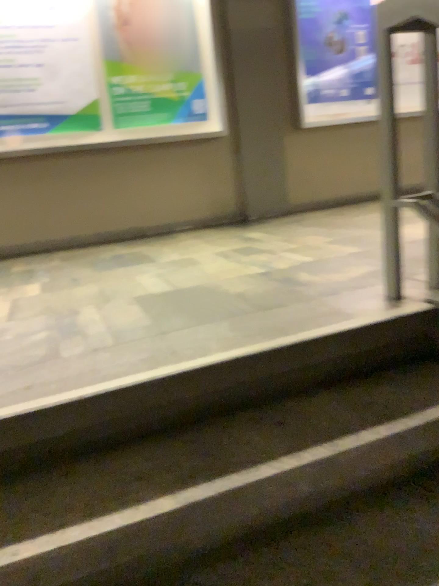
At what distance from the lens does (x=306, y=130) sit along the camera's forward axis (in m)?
4.53

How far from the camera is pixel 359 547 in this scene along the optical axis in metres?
1.04

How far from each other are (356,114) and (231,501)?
14.6 ft

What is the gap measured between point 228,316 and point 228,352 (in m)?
0.34

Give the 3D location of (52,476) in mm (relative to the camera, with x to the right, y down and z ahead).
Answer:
(-381, 435, 1128)

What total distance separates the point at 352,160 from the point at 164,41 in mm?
2039

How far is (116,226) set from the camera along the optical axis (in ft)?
13.8

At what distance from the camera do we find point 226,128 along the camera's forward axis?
4324 mm

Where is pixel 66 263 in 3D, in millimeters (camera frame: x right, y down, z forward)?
(-988, -151, 3188)

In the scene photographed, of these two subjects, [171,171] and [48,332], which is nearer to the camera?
[48,332]

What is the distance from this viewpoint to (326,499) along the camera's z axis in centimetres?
116

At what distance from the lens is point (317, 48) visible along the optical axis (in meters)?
4.50

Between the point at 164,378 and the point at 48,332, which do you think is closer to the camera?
the point at 164,378

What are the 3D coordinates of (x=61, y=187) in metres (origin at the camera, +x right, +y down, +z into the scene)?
(-1.28, -0.81, 4.02)

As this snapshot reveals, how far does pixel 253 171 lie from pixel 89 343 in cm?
329

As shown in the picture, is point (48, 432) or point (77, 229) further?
point (77, 229)

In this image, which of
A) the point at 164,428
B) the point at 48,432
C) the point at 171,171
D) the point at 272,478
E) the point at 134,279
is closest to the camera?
the point at 272,478

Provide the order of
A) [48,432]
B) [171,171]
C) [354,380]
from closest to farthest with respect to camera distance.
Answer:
[48,432] < [354,380] < [171,171]

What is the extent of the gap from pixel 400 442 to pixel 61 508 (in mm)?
758

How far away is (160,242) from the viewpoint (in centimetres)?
365

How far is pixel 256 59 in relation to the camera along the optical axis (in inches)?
169

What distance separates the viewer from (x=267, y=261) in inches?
98.2

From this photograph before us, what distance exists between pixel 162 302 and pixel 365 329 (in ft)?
2.72
